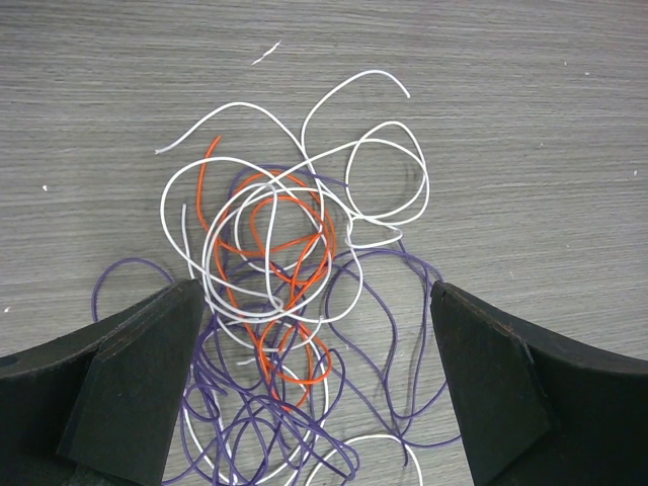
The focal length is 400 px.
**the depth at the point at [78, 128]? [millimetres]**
234 mm from the camera.

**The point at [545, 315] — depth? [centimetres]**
About 30.2 cm from the camera.

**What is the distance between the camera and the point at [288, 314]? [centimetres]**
Approximately 21.8 cm.

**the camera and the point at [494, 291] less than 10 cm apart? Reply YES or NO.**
NO

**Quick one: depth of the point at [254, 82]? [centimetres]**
25.8 cm, roughly.

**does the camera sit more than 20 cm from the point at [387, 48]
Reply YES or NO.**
YES

